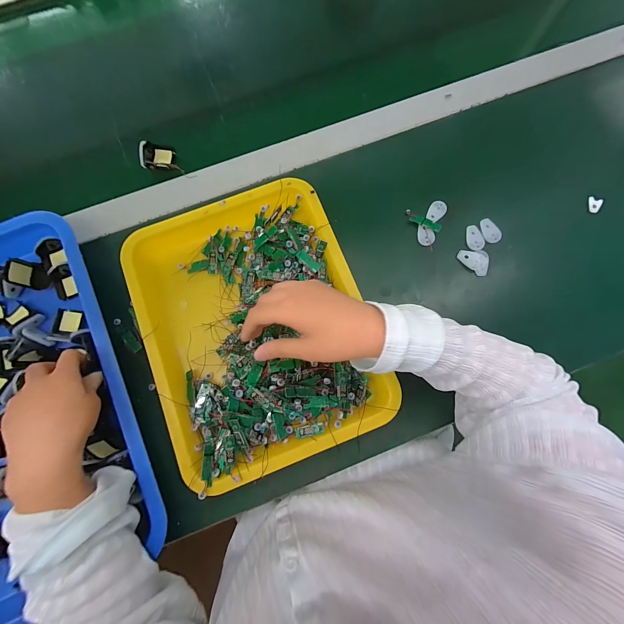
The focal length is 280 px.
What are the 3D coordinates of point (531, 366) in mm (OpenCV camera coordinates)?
(196, 49, 249)

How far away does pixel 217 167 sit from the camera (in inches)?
15.46

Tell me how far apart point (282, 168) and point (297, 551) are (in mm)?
443

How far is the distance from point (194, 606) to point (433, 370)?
0.346 metres

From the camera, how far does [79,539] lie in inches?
8.66

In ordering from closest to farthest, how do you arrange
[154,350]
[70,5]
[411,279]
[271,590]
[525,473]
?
[525,473]
[271,590]
[154,350]
[411,279]
[70,5]

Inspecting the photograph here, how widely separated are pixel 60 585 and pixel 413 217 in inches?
20.10

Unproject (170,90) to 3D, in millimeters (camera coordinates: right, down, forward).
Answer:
(-377, -589, 743)

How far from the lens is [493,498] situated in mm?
212

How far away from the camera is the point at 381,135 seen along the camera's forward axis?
0.413 meters

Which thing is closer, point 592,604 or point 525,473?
point 592,604

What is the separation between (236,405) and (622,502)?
308 mm

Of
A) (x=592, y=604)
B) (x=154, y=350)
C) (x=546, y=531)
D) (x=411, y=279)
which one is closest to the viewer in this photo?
(x=592, y=604)

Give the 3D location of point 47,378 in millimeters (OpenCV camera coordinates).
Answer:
(-257, 64, 271)

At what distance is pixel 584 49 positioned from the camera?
452 mm

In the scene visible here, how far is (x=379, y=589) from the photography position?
0.632 feet

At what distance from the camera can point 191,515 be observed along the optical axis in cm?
33.9

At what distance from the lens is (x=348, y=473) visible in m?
0.356

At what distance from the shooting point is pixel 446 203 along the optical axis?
39.4 cm

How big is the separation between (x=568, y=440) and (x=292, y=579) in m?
0.240

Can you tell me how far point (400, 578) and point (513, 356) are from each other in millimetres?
195

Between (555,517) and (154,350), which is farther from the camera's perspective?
(154,350)

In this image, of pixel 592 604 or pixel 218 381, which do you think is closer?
pixel 592 604
